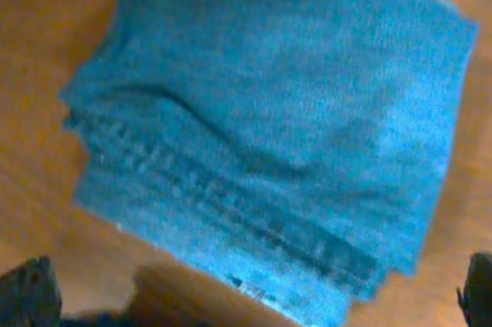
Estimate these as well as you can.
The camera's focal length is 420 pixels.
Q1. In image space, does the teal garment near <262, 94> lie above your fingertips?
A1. Yes.

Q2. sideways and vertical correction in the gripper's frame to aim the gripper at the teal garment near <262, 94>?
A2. In gripper coordinates, pointing the fingers straight at the teal garment near <262, 94> calls for a shift of 0.2 cm to the left and 3.0 cm down.

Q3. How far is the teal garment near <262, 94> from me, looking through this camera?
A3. Along the camera's viewing axis, the teal garment near <262, 94> is 27.8 cm out.

